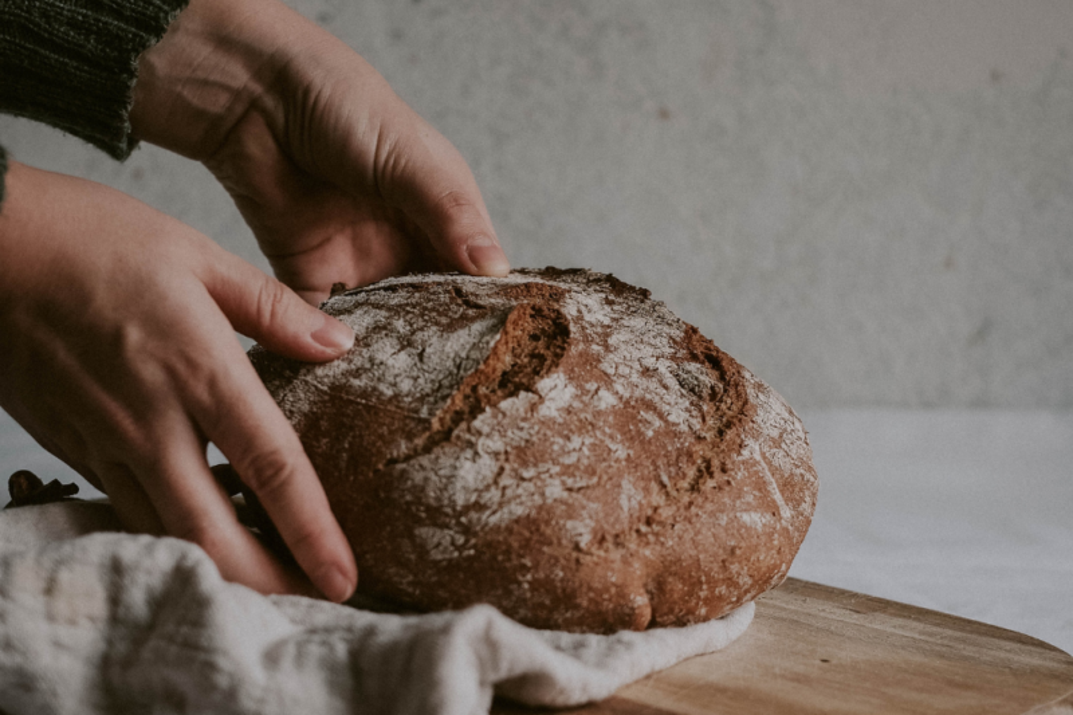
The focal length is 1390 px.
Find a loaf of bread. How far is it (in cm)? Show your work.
Pixel: (547, 454)
Edges: (262, 377), (809, 518)
Size in pixels = sqrt((809 - 262)^2 + (518 - 377)^2) = 565 px
Real size ≈ 19.0 cm
Distance from the camera = focal length * real size / size in pixels = 1390 * 19.0 / 565 = 46.7 cm
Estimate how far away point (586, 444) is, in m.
0.460
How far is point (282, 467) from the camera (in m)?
0.449
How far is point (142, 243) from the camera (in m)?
0.448
